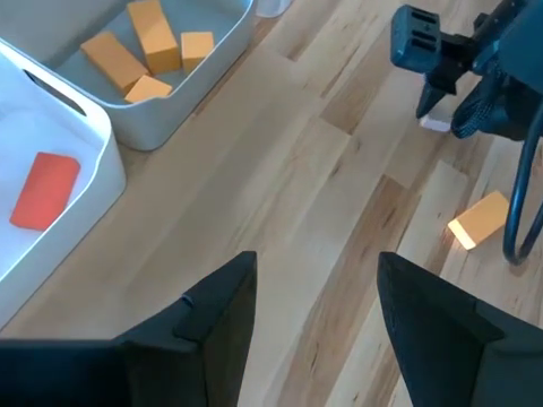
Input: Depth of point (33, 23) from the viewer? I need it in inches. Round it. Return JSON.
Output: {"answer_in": 12}
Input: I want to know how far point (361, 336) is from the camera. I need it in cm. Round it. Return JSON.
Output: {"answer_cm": 29}
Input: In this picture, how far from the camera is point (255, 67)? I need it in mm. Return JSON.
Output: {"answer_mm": 374}
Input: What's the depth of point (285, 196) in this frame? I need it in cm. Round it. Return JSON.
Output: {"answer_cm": 33}
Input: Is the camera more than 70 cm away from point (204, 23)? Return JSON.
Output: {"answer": false}
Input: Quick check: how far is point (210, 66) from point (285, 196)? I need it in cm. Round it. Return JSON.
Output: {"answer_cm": 13}
